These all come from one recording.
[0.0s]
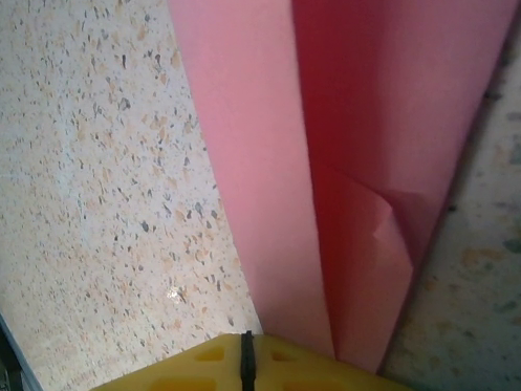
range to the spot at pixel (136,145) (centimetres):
11.8
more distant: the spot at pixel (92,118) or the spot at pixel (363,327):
spot at pixel (92,118)
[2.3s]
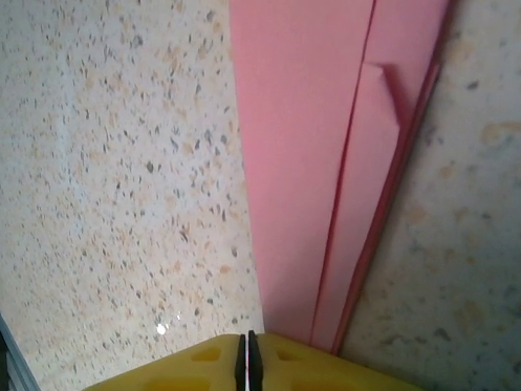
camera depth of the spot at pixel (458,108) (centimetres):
6.1
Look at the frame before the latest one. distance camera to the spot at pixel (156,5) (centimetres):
9.9
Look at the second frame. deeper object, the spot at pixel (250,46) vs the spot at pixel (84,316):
spot at pixel (84,316)
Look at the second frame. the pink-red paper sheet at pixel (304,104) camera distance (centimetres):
7.7
